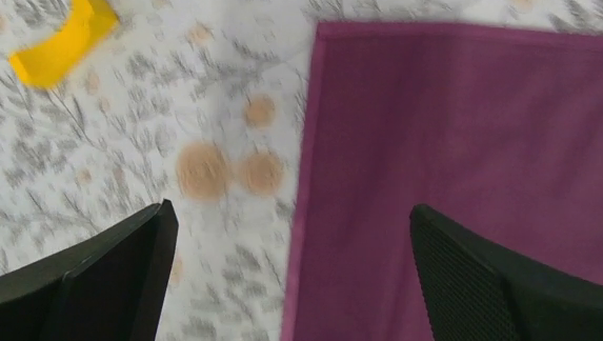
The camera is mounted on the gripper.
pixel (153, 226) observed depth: 12.5 cm
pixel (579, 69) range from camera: 23.6 cm
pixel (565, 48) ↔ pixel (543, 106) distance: 3.2 cm
